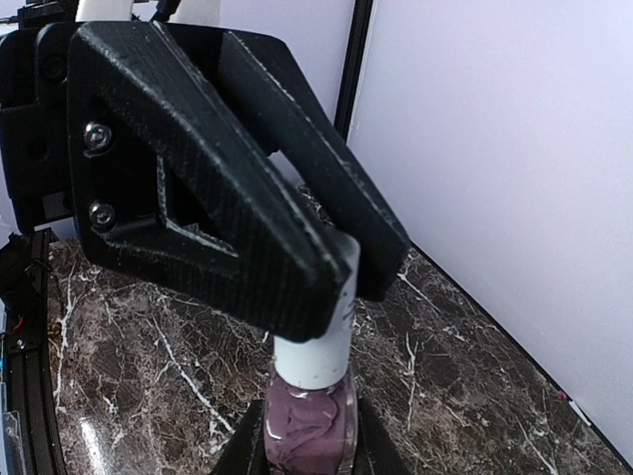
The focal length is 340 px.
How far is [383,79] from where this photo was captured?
0.712 m

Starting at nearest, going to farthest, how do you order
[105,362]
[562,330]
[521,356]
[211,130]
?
[211,130] < [105,362] < [562,330] < [521,356]

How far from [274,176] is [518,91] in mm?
580

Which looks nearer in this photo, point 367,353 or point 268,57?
point 268,57

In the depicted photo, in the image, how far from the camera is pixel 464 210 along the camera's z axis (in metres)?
0.620

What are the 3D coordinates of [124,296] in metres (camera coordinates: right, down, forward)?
(-0.313, 0.096, 0.495)

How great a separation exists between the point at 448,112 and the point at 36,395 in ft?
2.704

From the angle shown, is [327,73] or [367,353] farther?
[327,73]

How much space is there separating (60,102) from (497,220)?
2.074 ft

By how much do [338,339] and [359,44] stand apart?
2.679 ft

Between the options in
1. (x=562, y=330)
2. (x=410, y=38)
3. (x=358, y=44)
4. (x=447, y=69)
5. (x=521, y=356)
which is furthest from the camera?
(x=358, y=44)

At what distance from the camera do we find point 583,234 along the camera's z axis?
427mm

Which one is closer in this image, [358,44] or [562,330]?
[562,330]

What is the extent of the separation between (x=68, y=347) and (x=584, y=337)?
82.0cm

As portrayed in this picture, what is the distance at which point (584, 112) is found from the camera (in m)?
0.381

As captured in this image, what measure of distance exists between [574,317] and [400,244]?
0.588 m

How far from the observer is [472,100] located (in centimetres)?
54.5

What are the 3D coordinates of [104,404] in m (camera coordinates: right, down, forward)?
(-0.274, 0.217, 0.351)

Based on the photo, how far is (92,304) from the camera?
46.7 centimetres

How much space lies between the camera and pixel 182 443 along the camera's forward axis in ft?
1.118

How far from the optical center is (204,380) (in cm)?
41.6

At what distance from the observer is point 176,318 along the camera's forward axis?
486 mm

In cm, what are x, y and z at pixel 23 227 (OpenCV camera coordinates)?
(-9.3, -0.3, 8.2)
